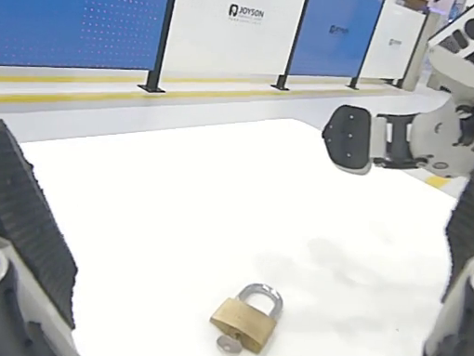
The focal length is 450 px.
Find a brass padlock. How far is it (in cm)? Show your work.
Location: (251, 321)
Edge pixels: (226, 299), (269, 338)
Size in pixels = sqrt((269 - 226)^2 + (338 - 299)^2) = 58 px
Real size ≈ 4.5 cm
Distance = focal length * real size / size in pixels = 450 * 4.5 / 58 = 34.9 cm
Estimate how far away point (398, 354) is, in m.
0.371
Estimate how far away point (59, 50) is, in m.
2.349
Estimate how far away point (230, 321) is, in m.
0.335
